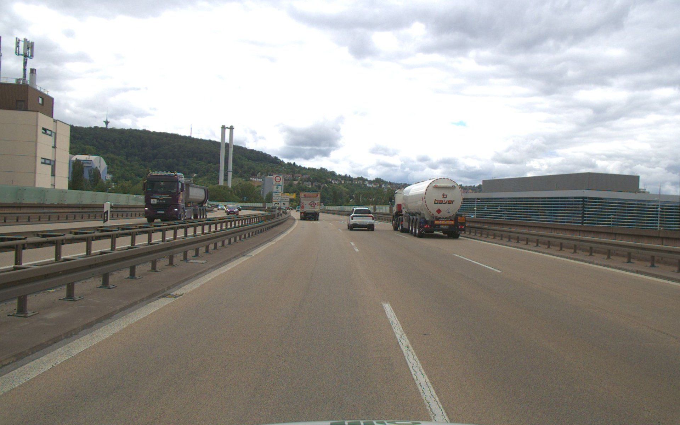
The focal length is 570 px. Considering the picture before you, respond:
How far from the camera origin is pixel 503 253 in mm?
21801

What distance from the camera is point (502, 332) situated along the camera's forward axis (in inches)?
293

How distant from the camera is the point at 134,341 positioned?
654cm

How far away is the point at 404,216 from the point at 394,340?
34.0m

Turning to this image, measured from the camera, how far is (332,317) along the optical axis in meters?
8.28

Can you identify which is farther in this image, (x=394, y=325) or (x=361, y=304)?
(x=361, y=304)

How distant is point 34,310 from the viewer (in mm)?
7678

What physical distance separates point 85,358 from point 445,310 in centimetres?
527

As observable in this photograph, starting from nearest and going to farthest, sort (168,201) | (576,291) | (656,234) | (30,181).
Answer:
1. (576,291)
2. (656,234)
3. (168,201)
4. (30,181)

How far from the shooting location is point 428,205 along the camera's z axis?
31.9 metres

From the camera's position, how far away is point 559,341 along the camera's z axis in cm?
701

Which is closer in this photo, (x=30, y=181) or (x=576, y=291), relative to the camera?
(x=576, y=291)

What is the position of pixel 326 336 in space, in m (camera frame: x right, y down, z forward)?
(-0.24, 1.49, 6.98)

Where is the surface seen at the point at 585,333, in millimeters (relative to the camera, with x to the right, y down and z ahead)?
(3146, 1546, 7490)

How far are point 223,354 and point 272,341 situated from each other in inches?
28.0

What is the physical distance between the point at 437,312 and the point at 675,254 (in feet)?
31.7

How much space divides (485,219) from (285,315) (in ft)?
101

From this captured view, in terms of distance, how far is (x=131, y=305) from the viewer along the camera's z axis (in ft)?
28.6

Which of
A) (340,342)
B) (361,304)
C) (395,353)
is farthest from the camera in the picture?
(361,304)

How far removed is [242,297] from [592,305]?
237 inches

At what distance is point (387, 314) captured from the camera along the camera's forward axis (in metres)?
8.57

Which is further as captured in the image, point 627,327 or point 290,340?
point 627,327

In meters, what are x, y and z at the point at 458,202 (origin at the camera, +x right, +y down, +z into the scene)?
(6.36, -0.36, 32.08)
